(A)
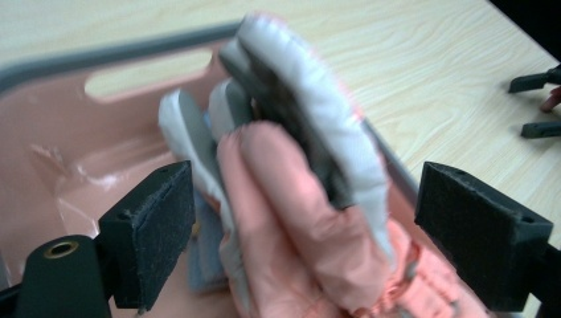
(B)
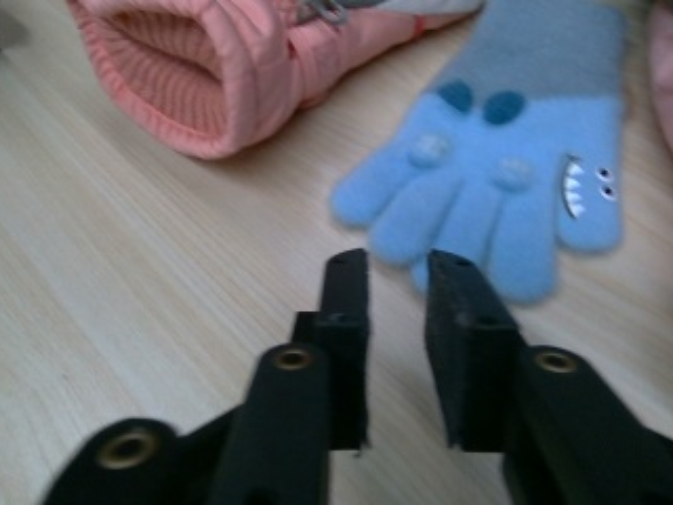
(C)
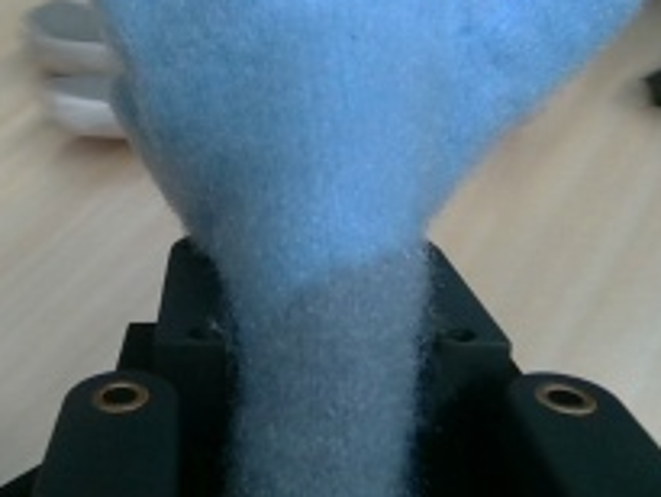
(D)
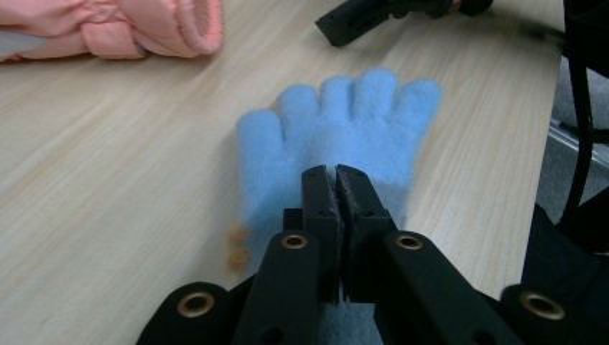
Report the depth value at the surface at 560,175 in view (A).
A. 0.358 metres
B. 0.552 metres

A

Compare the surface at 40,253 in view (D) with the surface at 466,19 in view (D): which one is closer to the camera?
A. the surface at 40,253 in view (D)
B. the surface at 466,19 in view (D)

A

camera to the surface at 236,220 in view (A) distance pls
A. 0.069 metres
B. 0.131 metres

B

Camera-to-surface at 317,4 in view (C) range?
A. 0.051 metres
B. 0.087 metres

B

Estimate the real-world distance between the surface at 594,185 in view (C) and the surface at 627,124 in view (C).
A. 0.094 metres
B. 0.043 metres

B

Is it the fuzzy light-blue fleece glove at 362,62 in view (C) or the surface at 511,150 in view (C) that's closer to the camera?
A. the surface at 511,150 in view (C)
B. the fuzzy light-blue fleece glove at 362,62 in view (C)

B

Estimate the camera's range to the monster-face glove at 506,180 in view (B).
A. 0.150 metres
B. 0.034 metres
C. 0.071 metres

A

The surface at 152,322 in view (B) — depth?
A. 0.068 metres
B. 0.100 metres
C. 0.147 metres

C

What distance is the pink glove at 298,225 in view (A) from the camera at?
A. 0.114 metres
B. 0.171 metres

A

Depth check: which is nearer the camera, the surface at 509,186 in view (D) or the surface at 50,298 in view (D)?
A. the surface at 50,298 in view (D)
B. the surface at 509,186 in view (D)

A

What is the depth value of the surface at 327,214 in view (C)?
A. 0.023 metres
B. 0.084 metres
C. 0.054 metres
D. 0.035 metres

B

